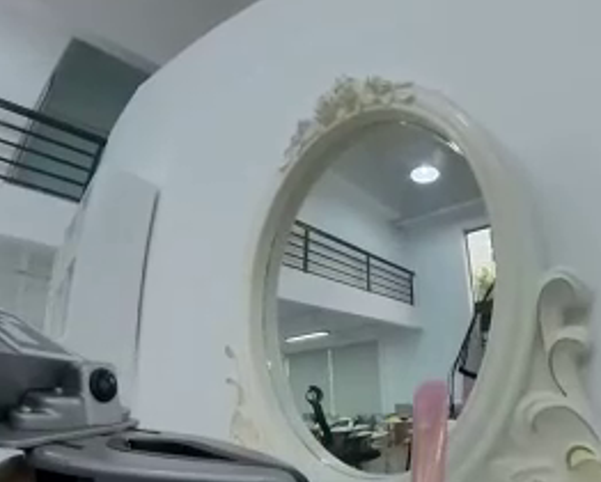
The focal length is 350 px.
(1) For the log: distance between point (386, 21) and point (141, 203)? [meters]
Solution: 1.069 meters
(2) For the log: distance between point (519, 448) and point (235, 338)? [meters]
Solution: 0.526 meters
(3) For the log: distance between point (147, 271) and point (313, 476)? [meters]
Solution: 1.059 meters
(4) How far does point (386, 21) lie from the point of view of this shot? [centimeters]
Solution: Estimated at 72.5 centimeters.
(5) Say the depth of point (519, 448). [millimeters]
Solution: It's roughly 252 millimeters from the lens.
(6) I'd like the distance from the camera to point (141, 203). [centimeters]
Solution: Somewhere near 139.6 centimeters.
